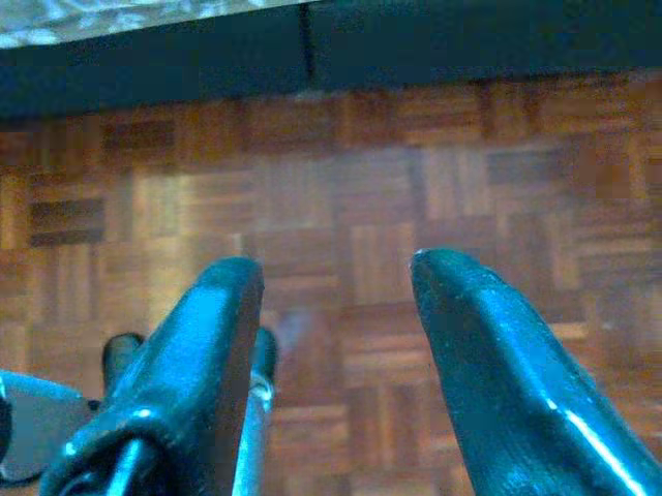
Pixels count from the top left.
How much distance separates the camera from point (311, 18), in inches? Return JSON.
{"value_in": 21.4}
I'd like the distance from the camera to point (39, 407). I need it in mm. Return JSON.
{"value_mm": 333}
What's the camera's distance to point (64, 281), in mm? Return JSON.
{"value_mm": 678}
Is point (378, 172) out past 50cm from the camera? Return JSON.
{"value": true}
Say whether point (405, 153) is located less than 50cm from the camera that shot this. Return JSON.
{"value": false}
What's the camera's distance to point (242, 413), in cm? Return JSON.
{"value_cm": 7.9}
